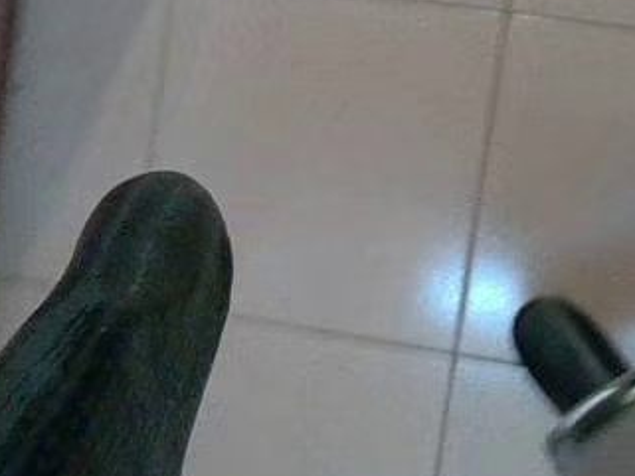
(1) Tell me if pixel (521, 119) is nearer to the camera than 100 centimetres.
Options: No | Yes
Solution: Yes
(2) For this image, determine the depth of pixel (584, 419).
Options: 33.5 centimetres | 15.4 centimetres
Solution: 33.5 centimetres
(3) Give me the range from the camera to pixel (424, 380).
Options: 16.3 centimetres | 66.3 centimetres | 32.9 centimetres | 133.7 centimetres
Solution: 66.3 centimetres
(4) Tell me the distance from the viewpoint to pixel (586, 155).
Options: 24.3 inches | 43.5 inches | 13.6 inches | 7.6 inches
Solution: 24.3 inches
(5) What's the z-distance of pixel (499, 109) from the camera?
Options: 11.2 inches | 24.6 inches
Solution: 24.6 inches
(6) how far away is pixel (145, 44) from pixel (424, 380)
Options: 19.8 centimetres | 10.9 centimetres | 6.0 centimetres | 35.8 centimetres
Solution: 35.8 centimetres
